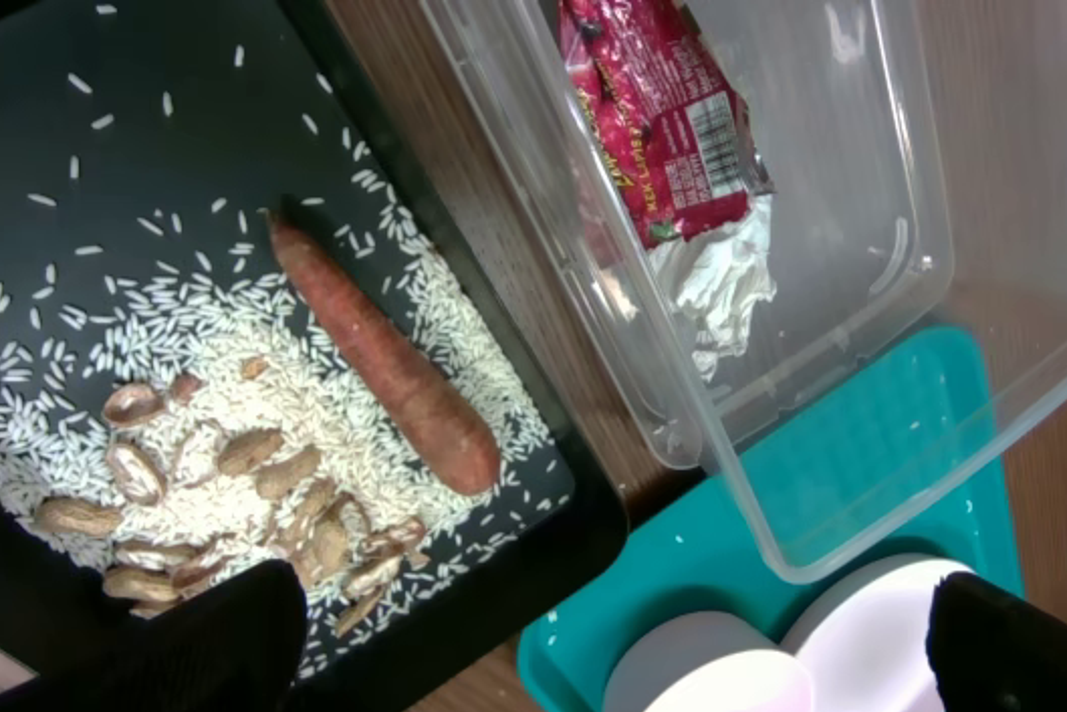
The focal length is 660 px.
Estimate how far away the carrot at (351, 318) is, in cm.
23.7
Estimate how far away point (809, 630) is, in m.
0.389
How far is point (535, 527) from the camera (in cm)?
30.8
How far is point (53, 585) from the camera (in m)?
0.229
